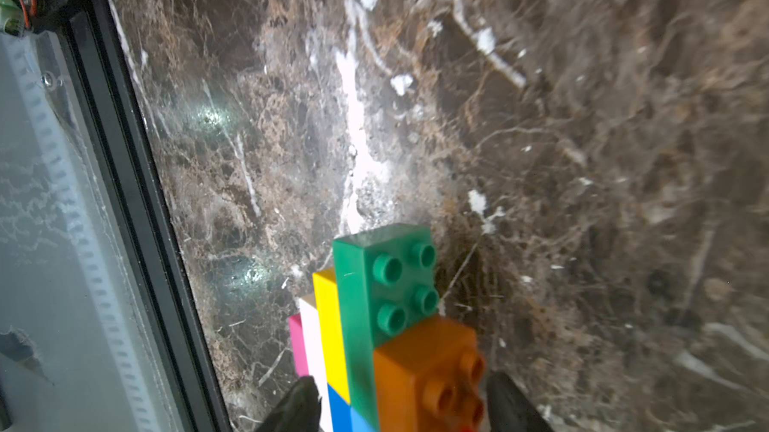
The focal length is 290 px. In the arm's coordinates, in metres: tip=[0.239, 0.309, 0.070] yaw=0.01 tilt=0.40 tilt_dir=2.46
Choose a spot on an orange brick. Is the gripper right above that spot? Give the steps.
Orange brick: at (430, 365)
Spot straight below the gripper: (403, 391)
Offset right in the image ≈ 0.010 m
Offset up in the image ≈ 0.015 m
Image right, in the arm's axes = (cos(yaw), sin(yaw)) = (cos(0.01), sin(0.01)) = (1.000, 0.010)
Image up, in the arm's axes = (-sin(yaw), cos(yaw)) = (-0.010, 1.000)
Move = offset right × image right + offset up × image up = 0.010 × (1.000, 0.010) + 0.015 × (-0.010, 1.000) = (0.010, 0.015) m
New position = tip + move = (0.239, 0.309) + (0.010, 0.015) = (0.249, 0.324) m
Length of the move = √(0.010² + 0.015²) = 0.018 m
Lined up (within 0.02 m)? 0.018 < 0.02, so yes
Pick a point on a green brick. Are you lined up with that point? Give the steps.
Green brick: at (384, 260)
Spot straight below the gripper: (403, 391)
Offset right in the image ≈ -0.008 m
Offset up in the image ≈ 0.041 m
Image right, in the arm's axes = (cos(yaw), sin(yaw)) = (cos(0.01), sin(0.01)) = (1.000, 0.010)
Image up, in the arm's axes = (-sin(yaw), cos(yaw)) = (-0.010, 1.000)
Move = offset right × image right + offset up × image up = -0.008 × (1.000, 0.010) + 0.041 × (-0.010, 1.000) = (-0.008, 0.041) m
New position = tip + move = (0.239, 0.309) + (-0.008, 0.041) = (0.231, 0.350) m
Length of the move = √((-0.008)² + 0.041²) = 0.042 m
Lined up (within 0.02 m)? 0.042 ≥ 0.02, so no
